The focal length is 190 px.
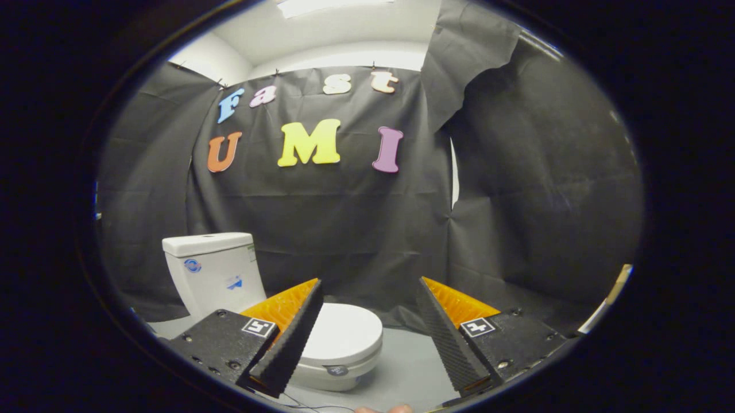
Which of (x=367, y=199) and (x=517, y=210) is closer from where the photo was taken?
(x=517, y=210)

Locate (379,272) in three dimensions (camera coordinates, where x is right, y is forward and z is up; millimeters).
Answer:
(43, 1079, -446)

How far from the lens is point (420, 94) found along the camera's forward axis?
3.299 feet

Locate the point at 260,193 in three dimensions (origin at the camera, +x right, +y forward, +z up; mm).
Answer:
(-708, 1016, 112)

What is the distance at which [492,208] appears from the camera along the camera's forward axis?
0.618 meters

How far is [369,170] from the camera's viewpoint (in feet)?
3.443

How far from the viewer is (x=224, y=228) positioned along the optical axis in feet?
3.169

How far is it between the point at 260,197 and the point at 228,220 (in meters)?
0.333

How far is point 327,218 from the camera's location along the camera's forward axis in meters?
1.068

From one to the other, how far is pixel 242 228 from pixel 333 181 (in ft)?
2.403

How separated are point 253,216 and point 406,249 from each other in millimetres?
988

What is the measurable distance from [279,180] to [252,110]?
73.6 cm

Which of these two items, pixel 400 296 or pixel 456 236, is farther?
pixel 400 296

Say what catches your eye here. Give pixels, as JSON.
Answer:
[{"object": "white tank", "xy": [213, 269]}, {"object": "small white toilet", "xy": [339, 367]}, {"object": "grey floor", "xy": [410, 367]}, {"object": "pale wooden strip", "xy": [608, 304]}]

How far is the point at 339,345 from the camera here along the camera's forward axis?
0.366 m

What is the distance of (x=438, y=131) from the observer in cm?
91.0

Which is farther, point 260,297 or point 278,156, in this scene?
point 278,156

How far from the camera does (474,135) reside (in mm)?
655
